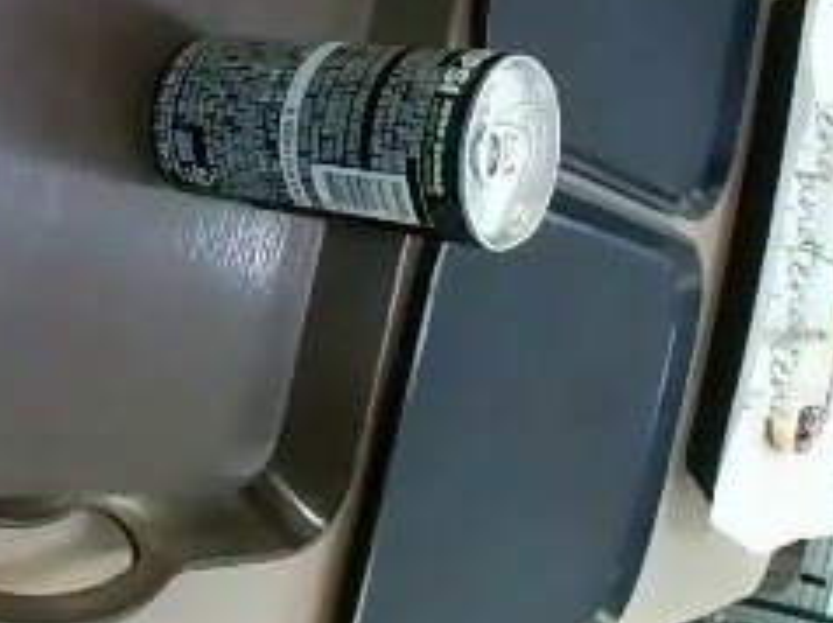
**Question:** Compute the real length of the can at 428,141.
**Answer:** 118 millimetres

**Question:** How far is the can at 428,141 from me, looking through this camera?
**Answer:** 311 millimetres

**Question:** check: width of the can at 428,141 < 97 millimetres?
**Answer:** yes

